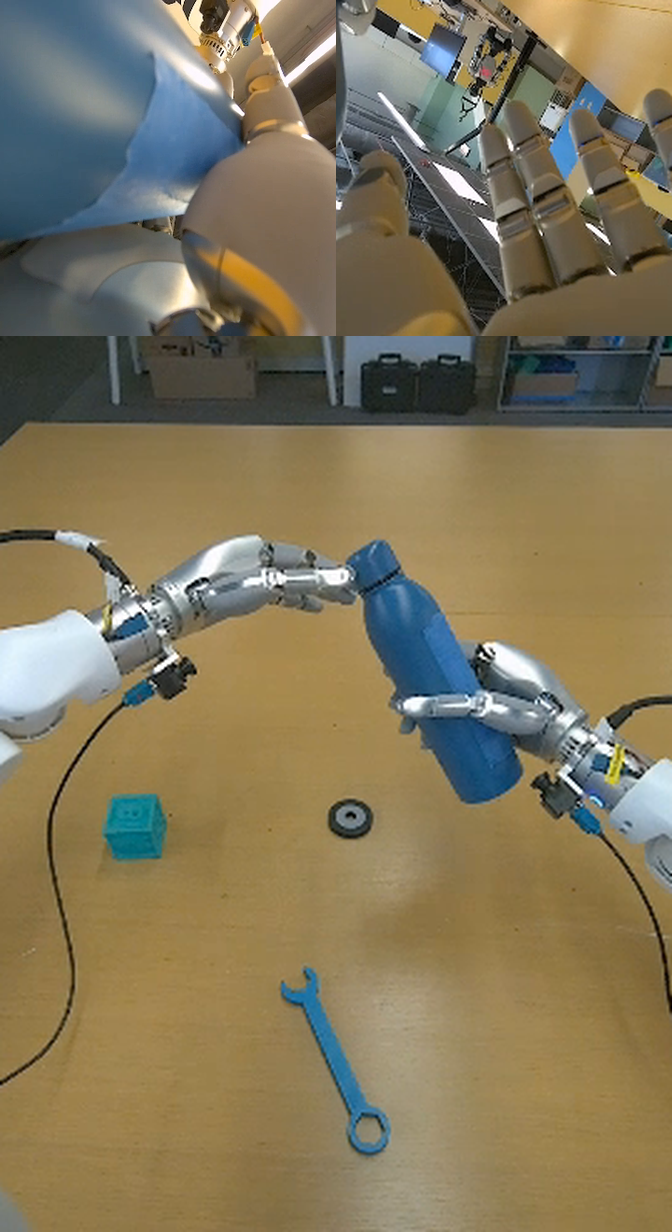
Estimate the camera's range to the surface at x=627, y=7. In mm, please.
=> 671
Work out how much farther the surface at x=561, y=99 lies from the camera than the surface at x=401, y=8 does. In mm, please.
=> 2212
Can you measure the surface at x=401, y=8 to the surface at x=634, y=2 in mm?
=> 5489
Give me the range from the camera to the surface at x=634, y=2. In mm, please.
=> 637
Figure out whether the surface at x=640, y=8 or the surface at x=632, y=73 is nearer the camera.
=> surface at x=640, y=8
